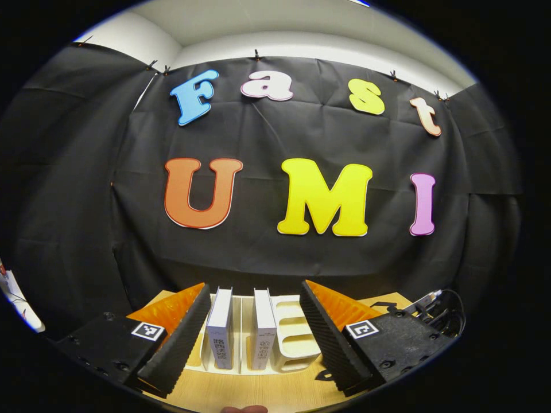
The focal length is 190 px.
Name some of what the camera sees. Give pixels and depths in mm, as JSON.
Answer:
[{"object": "bookshelf", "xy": [294, 332], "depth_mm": 275}]

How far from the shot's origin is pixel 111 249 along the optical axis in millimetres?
453

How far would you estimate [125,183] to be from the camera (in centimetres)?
49.8

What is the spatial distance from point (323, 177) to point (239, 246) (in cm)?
39.6

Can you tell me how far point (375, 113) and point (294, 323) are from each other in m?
0.930

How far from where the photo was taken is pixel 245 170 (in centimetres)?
60.2

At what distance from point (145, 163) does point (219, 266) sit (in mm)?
516

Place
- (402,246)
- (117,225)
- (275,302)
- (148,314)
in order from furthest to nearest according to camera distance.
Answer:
(402,246) > (117,225) > (275,302) > (148,314)

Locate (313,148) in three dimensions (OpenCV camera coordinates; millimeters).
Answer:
(143, -240, 625)

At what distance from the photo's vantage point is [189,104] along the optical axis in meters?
0.593

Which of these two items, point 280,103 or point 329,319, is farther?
point 280,103

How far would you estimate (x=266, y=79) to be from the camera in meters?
0.635

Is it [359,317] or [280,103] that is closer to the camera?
[359,317]

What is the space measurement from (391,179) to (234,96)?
74.0cm

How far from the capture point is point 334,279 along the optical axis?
0.597m

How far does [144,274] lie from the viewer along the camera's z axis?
53.0 centimetres

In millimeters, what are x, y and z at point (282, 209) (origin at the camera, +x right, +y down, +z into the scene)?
(22, 12, 604)

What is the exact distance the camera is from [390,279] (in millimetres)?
618
